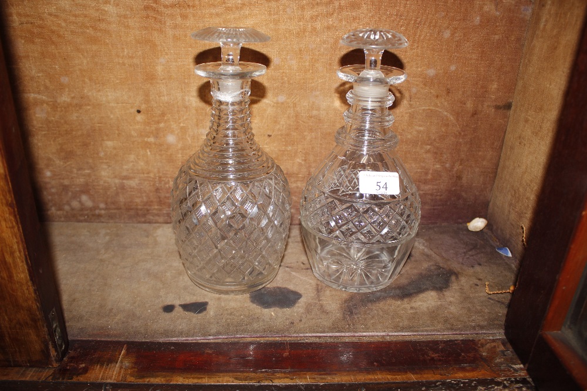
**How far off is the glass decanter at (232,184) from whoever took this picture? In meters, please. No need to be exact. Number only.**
0.67

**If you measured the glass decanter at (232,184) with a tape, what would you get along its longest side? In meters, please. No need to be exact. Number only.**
0.26

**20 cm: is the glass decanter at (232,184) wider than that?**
no

